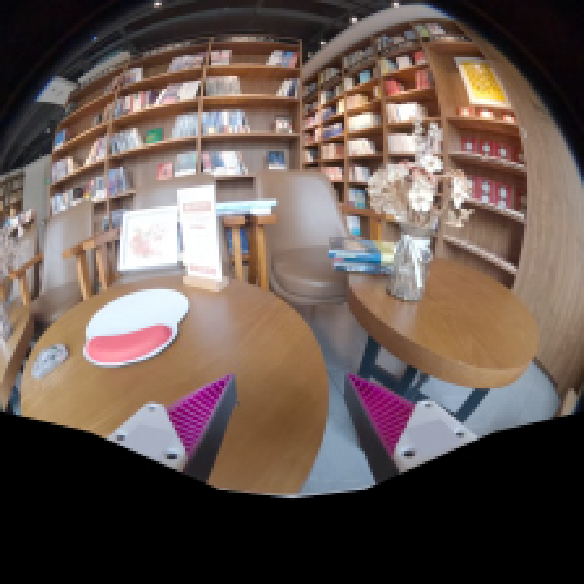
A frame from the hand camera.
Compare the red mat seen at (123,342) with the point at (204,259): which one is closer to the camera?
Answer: the red mat seen at (123,342)
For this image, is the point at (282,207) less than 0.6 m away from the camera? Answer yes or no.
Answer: no
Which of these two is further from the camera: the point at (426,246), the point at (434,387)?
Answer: the point at (434,387)
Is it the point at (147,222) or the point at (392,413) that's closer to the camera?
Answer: the point at (392,413)
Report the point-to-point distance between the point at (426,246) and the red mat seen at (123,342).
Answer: 0.568 m
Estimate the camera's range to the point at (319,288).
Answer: 0.759 m
